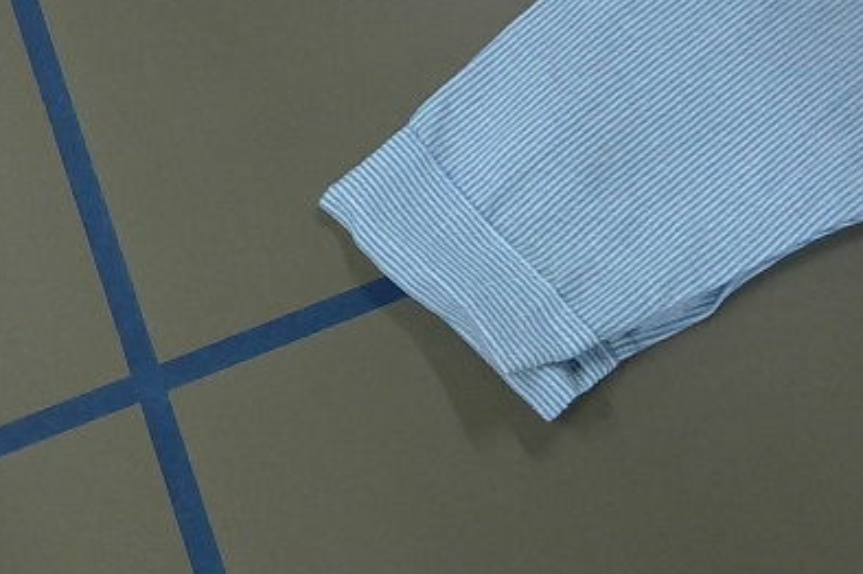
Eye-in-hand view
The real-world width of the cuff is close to 3.6 cm.
